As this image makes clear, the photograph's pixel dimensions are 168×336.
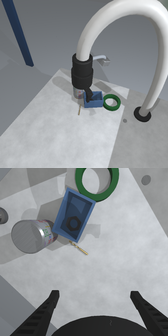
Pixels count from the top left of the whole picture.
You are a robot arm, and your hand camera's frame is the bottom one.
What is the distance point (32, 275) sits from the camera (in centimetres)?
38.0

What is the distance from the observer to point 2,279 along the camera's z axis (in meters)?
1.287

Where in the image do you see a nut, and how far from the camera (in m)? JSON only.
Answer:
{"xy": [69, 225], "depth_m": 0.302}

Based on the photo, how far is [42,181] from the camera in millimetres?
291

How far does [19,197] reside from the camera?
30.6 centimetres

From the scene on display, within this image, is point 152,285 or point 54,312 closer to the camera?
point 152,285

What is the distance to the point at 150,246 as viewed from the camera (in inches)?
12.91

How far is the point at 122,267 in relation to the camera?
353 mm

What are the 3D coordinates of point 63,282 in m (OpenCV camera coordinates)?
(-0.074, 0.111, 0.383)

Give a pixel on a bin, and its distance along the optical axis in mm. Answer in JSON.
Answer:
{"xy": [72, 210], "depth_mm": 306}

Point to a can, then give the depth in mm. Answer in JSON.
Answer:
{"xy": [33, 235], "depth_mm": 224}

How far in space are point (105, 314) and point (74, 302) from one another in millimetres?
128

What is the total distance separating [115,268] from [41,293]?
0.939 ft

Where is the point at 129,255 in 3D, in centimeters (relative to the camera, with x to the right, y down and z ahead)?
(14.5, 1.2, 34.0)

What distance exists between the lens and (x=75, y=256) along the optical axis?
1.150ft

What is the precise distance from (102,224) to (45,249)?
7.72 inches

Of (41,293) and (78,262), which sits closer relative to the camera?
(78,262)

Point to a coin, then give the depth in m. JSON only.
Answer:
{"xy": [146, 180], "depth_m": 0.276}

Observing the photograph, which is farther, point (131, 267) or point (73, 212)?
point (131, 267)

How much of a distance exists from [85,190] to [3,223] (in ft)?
0.857

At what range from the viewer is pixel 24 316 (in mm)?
1441
